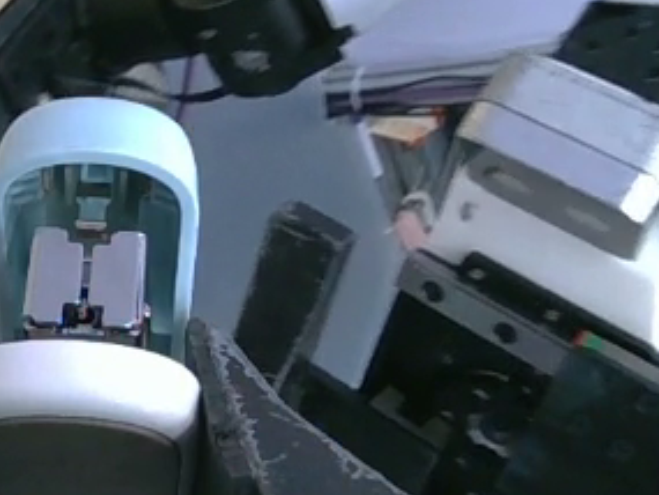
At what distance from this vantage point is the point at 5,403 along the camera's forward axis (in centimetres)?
10.3

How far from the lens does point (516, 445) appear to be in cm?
25.2

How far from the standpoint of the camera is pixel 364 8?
0.511 m

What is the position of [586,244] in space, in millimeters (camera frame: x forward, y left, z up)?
(245, -57, 1)

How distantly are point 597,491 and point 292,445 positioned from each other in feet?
0.542

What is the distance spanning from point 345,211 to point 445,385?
0.679m

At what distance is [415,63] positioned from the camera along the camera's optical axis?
89.8 centimetres

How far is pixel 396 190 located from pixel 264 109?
1.008ft

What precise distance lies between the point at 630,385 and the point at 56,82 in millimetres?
373

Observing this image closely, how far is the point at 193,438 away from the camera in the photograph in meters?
0.105

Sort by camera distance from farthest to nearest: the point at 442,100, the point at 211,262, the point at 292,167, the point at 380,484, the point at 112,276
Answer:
the point at 442,100 → the point at 292,167 → the point at 211,262 → the point at 112,276 → the point at 380,484

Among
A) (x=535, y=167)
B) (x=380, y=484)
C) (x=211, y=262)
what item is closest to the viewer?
(x=380, y=484)

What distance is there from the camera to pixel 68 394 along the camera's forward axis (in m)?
0.102

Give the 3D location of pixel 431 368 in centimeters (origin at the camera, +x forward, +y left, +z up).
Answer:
(26.4, -2.4, -3.0)

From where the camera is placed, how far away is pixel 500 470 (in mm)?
254

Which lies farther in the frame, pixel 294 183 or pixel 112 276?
pixel 294 183

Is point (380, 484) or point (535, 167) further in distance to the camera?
point (535, 167)

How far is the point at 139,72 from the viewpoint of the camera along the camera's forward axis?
593mm

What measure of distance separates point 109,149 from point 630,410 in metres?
0.151

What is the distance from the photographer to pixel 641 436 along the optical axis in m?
0.236

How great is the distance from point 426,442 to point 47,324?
157 mm

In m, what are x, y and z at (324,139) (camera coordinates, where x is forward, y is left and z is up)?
(0.897, 0.007, 0.096)

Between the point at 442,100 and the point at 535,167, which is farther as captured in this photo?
the point at 442,100
